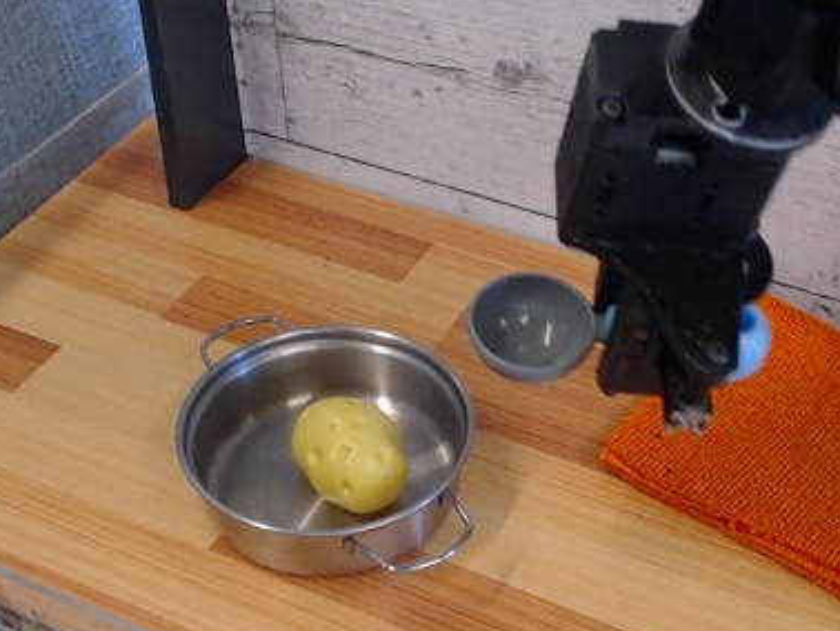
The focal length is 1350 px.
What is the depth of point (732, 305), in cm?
32.3
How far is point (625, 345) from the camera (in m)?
0.349
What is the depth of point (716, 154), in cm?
30.1
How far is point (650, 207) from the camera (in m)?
0.317
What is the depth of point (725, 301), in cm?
32.3
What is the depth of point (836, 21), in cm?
26.9
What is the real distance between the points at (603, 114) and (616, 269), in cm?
9.4
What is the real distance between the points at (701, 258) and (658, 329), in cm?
2.2
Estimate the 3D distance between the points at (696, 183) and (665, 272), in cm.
2.5
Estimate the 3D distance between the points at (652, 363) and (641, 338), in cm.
2.8
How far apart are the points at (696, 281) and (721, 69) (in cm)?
5.3
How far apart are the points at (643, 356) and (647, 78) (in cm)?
8.0
